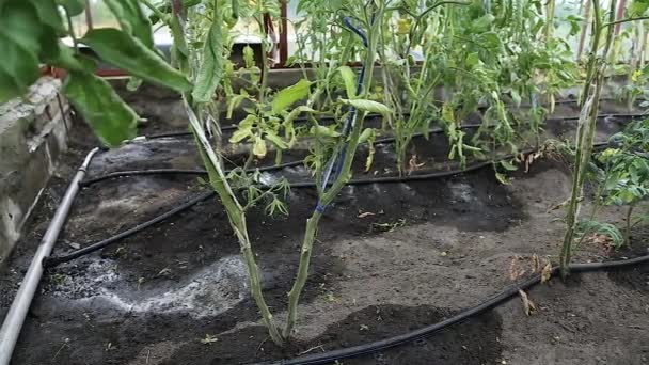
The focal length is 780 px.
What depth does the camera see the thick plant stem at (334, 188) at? 1.61 m.
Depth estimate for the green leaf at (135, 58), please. 0.97 m from the camera.
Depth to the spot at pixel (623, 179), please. Its depth is about 1.94 m.
